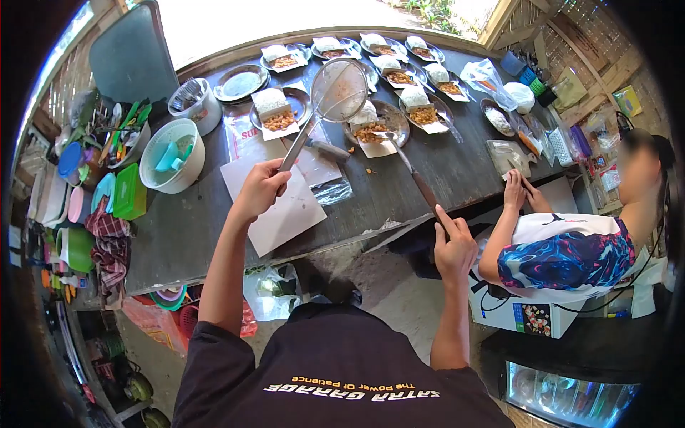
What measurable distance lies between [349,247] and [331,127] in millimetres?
989

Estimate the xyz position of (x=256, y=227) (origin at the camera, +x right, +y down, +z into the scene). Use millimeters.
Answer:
(-214, 18, 493)

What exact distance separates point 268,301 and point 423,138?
37.95 inches

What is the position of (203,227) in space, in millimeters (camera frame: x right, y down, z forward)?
(-377, 20, 491)

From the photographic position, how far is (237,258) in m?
0.32

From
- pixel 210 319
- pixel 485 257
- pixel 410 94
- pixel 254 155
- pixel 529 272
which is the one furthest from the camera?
pixel 410 94

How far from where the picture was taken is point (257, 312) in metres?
0.99

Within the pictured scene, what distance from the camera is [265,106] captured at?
53.9 centimetres

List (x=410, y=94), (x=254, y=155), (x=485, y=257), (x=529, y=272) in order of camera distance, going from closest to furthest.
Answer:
(x=529, y=272) → (x=485, y=257) → (x=254, y=155) → (x=410, y=94)

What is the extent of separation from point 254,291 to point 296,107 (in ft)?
2.76

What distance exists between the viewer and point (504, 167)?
61.1 centimetres

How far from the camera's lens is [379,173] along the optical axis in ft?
1.84

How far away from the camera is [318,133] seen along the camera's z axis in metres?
0.57

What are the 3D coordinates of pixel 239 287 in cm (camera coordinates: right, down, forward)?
(-18.1, 11.5, 32.8)

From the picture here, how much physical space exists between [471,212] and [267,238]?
4.749 feet

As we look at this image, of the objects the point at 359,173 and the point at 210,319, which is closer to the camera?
the point at 210,319

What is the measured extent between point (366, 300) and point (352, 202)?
105.2 cm

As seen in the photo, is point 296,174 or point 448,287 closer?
point 448,287

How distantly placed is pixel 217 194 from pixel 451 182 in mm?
649

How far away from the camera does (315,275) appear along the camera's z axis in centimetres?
137.9

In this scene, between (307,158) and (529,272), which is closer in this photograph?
(529,272)

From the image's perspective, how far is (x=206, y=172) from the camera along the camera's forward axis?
1.693 ft

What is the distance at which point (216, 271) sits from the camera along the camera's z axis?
297 millimetres
